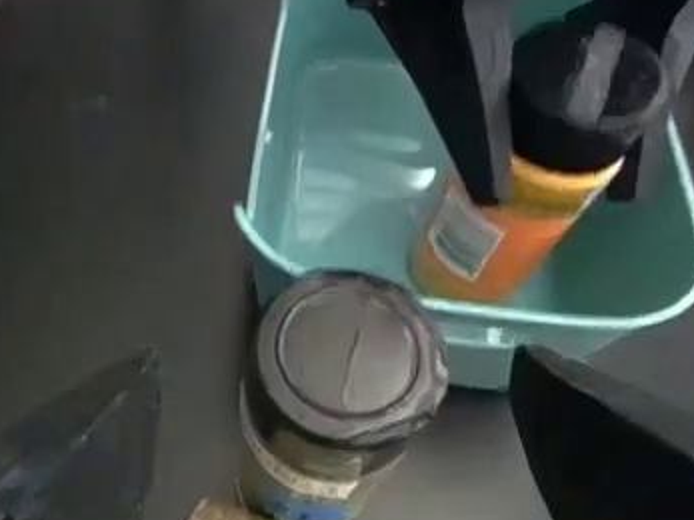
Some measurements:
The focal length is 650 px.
### how far away is the grey cap at (571, 107) from the camera in this shot
(A) 1.6 in (B) 3.4 in (C) 7.5 in (D) 16.3 in
C

### How far is the grey-topped jar at (345, 381) from where the picture was taken?
(A) 2.7 in (B) 5.5 in
B

### How much is the distance from the grey cap at (571, 107) to the grey-topped jar at (345, 381)?
(A) 4.1 in (B) 7.6 in
A

### Using depth, how far is the spot at pixel (289, 423) from the teal tray at (325, 133)?
(A) 5.3 in (B) 8.2 in
B

### The teal tray at (325, 133) farther than the spot at pixel (195, 429) by?
(A) 5.0 in (B) 7.2 in (C) 3.5 in
C

### Who's closer to the camera, the spot at pixel (251, 363) or the spot at pixel (565, 263)?
(A) the spot at pixel (251, 363) (B) the spot at pixel (565, 263)
A

